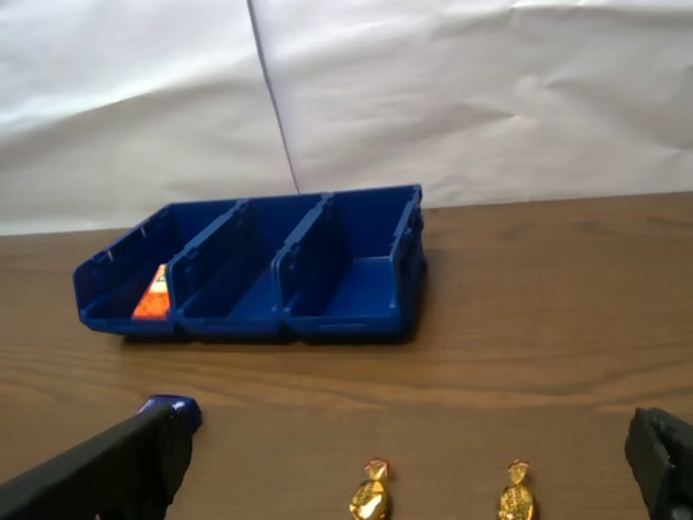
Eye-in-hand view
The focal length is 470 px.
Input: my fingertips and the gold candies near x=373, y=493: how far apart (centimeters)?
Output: 19.4 centimetres
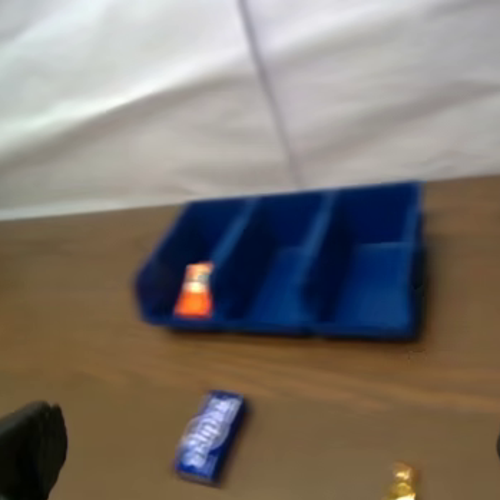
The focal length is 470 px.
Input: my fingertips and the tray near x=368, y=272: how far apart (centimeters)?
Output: 43.1 centimetres
